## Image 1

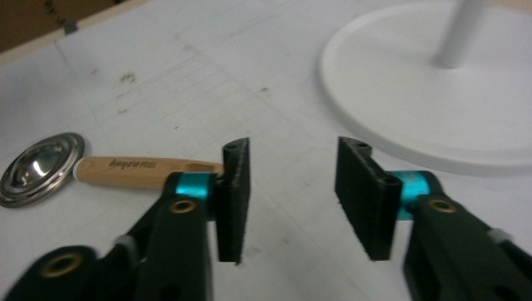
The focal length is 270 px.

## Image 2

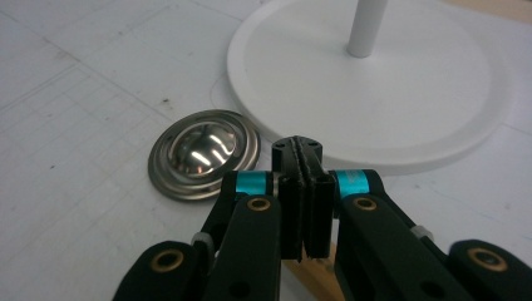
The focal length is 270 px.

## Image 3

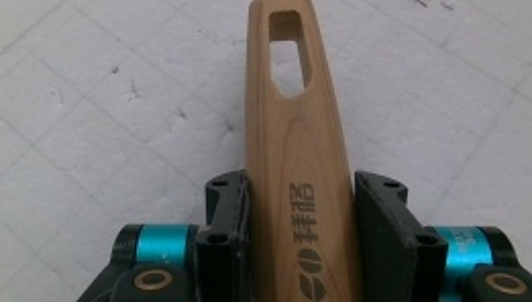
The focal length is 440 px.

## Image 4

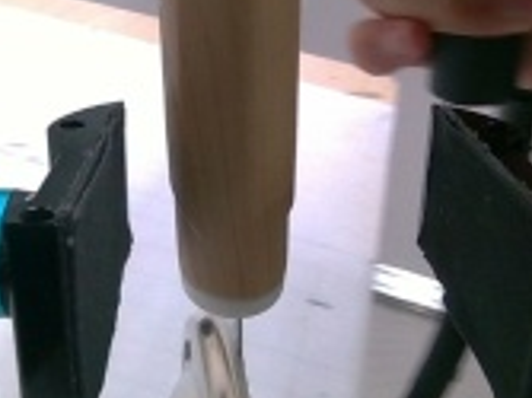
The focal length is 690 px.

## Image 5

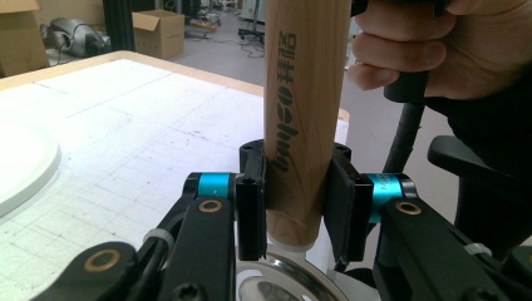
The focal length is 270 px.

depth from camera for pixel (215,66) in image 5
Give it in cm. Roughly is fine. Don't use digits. two hundred sixty-four centimetres
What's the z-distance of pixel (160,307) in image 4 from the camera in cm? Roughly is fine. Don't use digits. thirty-one centimetres
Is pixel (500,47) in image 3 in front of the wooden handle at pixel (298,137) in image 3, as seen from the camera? no
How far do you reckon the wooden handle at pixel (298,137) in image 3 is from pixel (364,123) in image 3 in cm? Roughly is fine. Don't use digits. five centimetres
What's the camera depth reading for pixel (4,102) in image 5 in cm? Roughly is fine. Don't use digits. thirty-eight centimetres
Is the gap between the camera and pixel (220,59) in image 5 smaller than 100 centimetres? no
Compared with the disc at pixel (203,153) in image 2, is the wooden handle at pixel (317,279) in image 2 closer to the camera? yes
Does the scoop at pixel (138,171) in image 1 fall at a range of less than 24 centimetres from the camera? yes
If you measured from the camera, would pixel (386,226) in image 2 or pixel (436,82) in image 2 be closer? pixel (386,226) in image 2
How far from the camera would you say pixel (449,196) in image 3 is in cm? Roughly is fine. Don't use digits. twelve centimetres
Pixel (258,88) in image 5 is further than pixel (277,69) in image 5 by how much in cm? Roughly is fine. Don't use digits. fifty centimetres
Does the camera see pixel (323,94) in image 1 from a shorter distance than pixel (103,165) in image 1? no
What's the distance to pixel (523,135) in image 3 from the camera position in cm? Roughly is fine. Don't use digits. twelve centimetres
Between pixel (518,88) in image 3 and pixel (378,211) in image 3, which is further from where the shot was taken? pixel (518,88) in image 3
